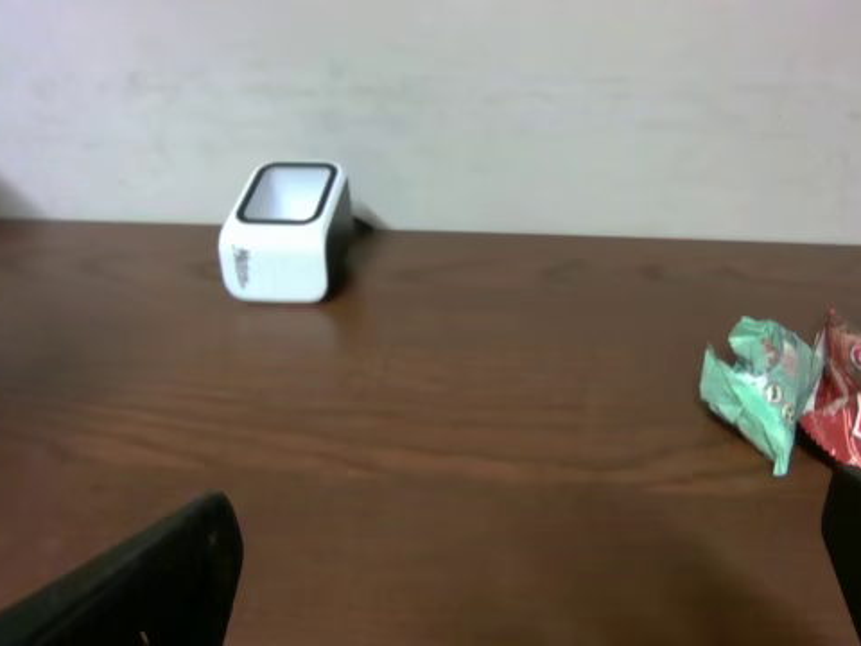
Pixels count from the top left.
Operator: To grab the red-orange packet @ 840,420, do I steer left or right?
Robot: right
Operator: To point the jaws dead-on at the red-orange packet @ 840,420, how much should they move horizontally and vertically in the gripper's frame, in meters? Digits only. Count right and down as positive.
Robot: [0.174, 0.108]
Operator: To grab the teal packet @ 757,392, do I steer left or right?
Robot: right
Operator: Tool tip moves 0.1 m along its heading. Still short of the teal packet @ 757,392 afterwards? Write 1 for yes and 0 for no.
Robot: 1
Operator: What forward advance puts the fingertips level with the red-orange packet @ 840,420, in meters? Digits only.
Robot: 0.191
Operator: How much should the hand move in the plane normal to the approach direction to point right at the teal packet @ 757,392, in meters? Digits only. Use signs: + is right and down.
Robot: [0.135, 0.101]
